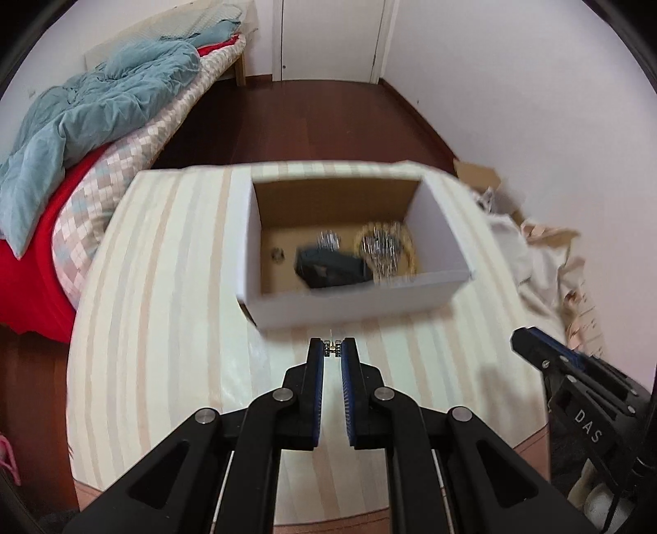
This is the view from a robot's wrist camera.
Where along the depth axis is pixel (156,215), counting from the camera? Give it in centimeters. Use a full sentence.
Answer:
From where the picture was taken, pixel (156,215) is about 27.1 centimeters away.
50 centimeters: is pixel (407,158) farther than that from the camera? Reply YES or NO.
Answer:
YES
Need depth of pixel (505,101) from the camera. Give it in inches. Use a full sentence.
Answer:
The camera is separated from pixel (505,101) by 24.9 inches.
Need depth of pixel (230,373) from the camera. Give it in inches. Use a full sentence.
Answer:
Along the camera's viewing axis, pixel (230,373) is 7.7 inches out.
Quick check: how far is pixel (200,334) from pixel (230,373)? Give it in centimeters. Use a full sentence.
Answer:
As the crow flies, pixel (200,334) to pixel (230,373) is 4.8 centimeters.
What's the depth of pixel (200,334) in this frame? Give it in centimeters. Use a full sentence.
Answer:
Pixel (200,334) sits 20.8 centimeters from the camera.
